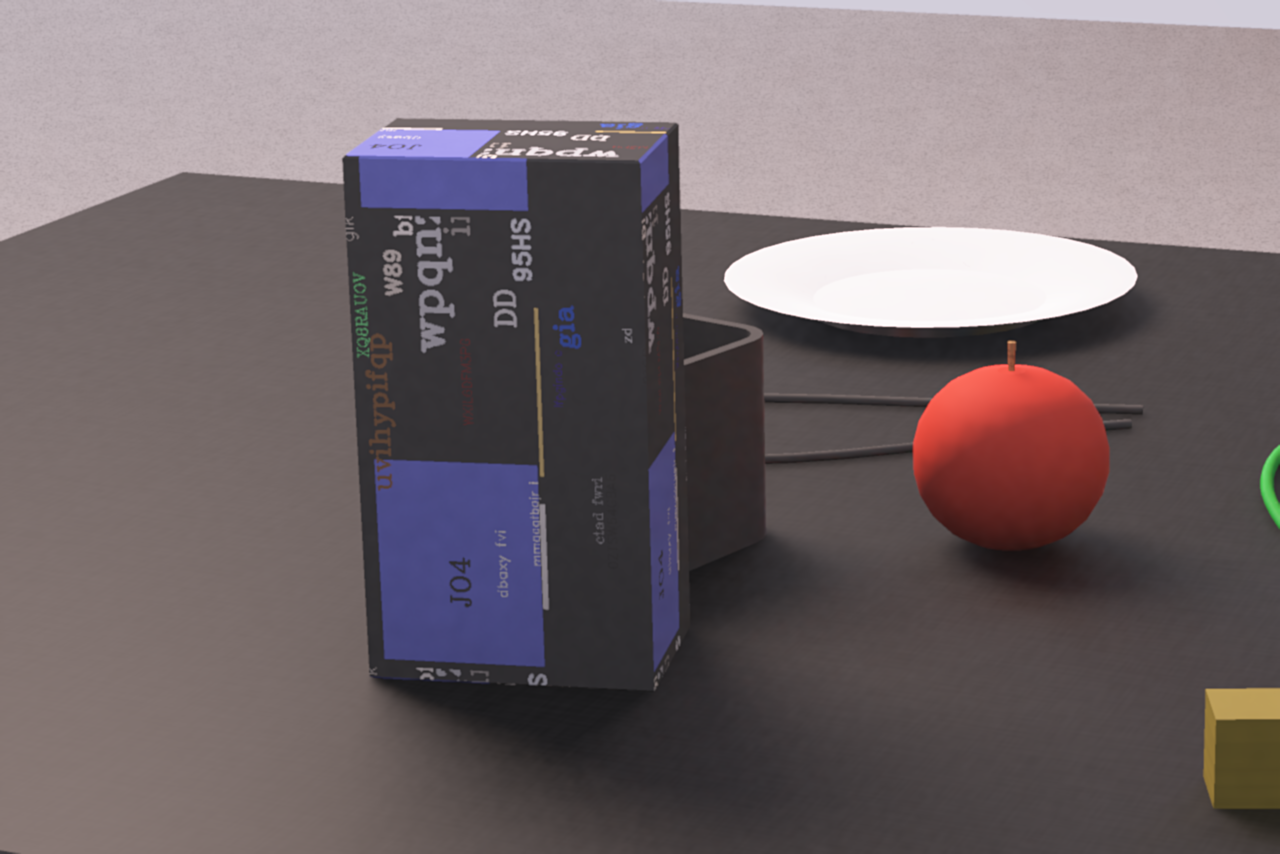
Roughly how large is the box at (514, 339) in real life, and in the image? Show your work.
Actual size ≈ 17.7 cm
Opposite edges: (510, 120), (522, 684)
Size in pixels = sqrt((522 - 510)^2 + (684 - 120)^2) = 564 px
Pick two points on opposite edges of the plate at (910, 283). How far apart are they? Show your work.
Actual size ≈ 18.1 cm
Opposite edges: (726, 283), (1134, 283)
Size in pixels = 1134 - 726 = 408 px
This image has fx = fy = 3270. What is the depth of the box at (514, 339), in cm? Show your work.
Distance = focal length * actual size / size in pixels = 3270 * 17.7 / 564 = 102.6 cm
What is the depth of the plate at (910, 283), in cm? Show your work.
Distance = focal length * actual size / size in pixels = 3270 * 18.1 / 408 = 145.1 cm
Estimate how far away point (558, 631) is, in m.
1.023
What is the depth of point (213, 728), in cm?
100.4
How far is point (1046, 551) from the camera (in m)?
1.144
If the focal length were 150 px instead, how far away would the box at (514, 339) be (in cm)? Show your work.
Distance = focal length * actual size / size in pixels = 150 * 17.7 / 564 = 4.7 cm
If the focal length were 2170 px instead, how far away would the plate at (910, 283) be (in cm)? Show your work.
Distance = focal length * actual size / size in pixels = 2170 * 18.1 / 408 = 96.3 cm
